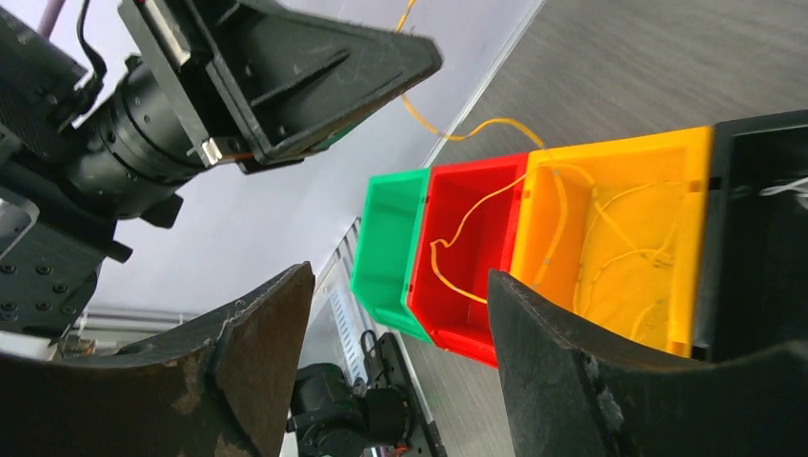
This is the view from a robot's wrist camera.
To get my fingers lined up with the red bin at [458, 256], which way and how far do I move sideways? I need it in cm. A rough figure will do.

right by 6 cm

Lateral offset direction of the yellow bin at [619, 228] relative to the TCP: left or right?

right

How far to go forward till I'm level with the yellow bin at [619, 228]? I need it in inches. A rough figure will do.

5 in

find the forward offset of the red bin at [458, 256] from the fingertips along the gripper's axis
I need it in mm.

169 mm

